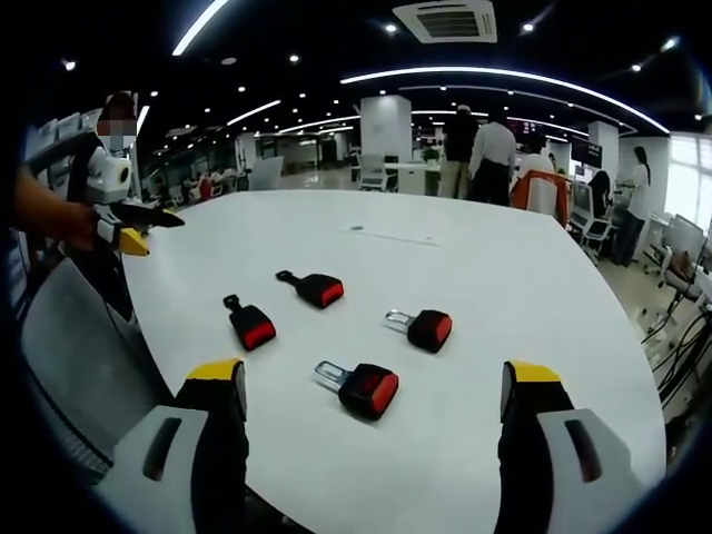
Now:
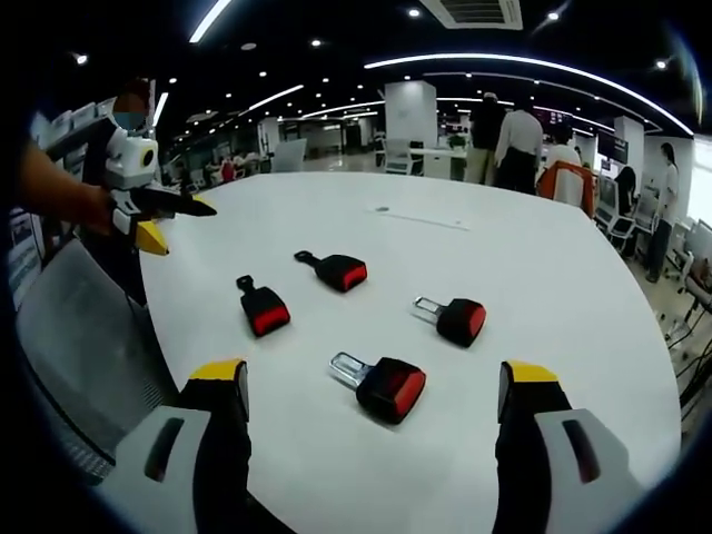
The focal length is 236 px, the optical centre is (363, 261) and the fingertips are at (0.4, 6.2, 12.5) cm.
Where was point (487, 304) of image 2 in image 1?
[455, 313]
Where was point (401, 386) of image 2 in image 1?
[376, 387]
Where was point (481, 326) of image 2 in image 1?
[448, 334]
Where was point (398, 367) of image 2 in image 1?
[374, 371]
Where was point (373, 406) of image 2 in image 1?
[353, 405]
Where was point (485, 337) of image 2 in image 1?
[453, 343]
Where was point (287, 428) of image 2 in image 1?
[279, 429]
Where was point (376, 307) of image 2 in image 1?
[352, 321]
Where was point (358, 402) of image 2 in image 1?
[341, 403]
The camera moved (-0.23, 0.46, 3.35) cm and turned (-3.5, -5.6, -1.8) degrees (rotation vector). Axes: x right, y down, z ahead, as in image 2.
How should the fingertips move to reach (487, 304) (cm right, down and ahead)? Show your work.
Same point in image 1: (455, 313)
Lens distortion: too large to triangulate
Depth by eye ≈ 30.3 cm
Right of the camera ≈ 17.9 cm
Down from the camera ≈ 6.2 cm
Offset = (right, down, depth) - fingertips = (17.9, 6.2, 30.3) - (0.4, 6.2, 12.5) = (17.5, 0.0, 17.8) cm
Between the fingers? no
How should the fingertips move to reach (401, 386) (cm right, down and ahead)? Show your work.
Same point in image 1: (376, 387)
Lens distortion: large, but it has little effect on this depth
Corrected for the turn = (376, 387) rotated by (3.5, 5.6, 1.8) degrees = (395, 371)
Shift in y = 371 - 386 = -15 px
Pixels from centre = 371 - 261 = 110 px
Depth = (focal length * move down - pixels from centre * move ahead) / shift = (236 * 0.46 - 110 * 3.35) / (-15) = (108.56 - 368.5) / (-15) = -259.94 / (-15) = 17.3 cm
Right of the camera ≈ 3.1 cm
Down from the camera ≈ 10.3 cm
Offset = (right, down, depth) - fingertips = (3.1, 10.3, 17.3) - (0.4, 6.2, 12.5) = (2.7, 4.1, 4.8) cm
Between the fingers? no
